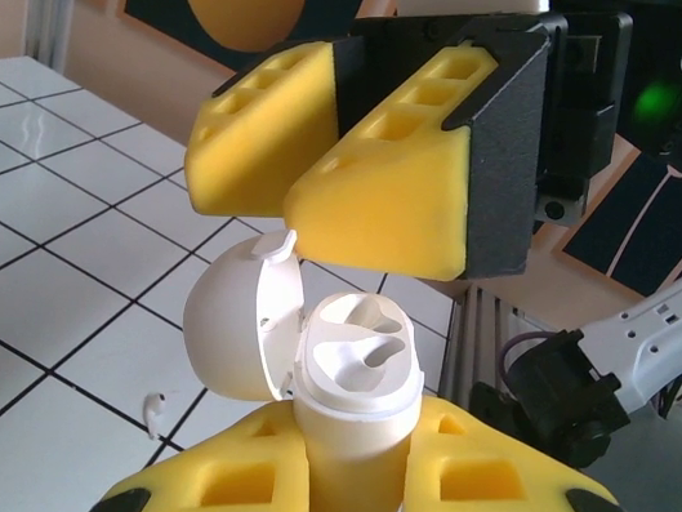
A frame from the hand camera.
the white earbud at pixel (154, 410) distance from lens - 0.378m.
direct distance point (154, 405)–the white earbud at pixel (154, 410) - 0.004m.
farther of the charging case at pixel (352, 419) and point (76, 249) - Point (76, 249).
depth excess of point (30, 462) over point (592, 97) - 0.182m.
closest to lens, point (634, 256) or point (201, 228) - Point (201, 228).
